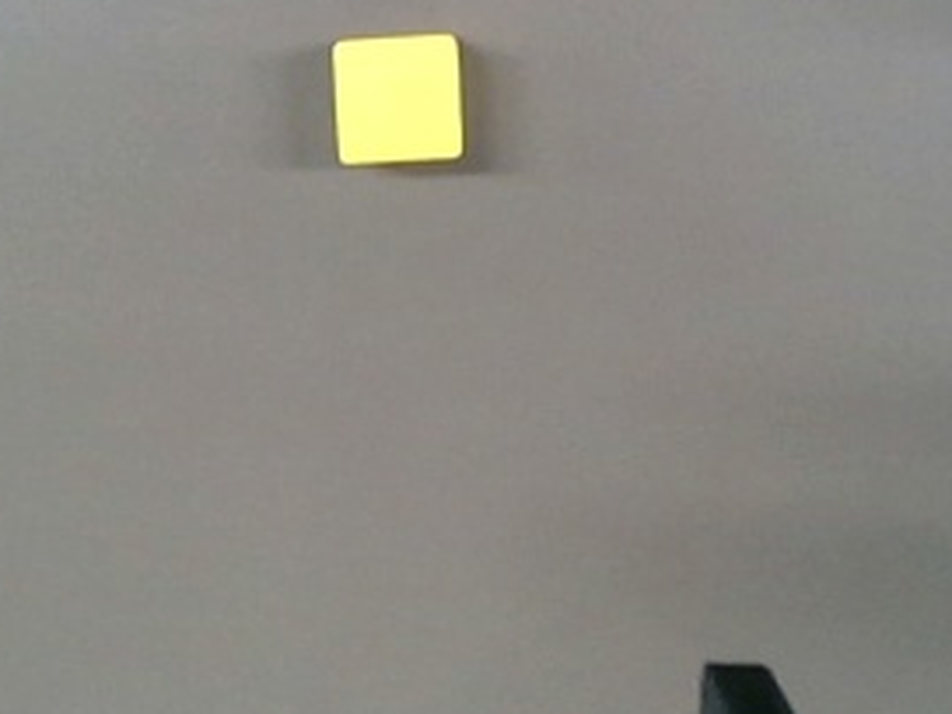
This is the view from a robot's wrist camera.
required jaw opening for the yellow block: 5.0 centimeters
the yellow block distance to camera: 55.2 centimeters
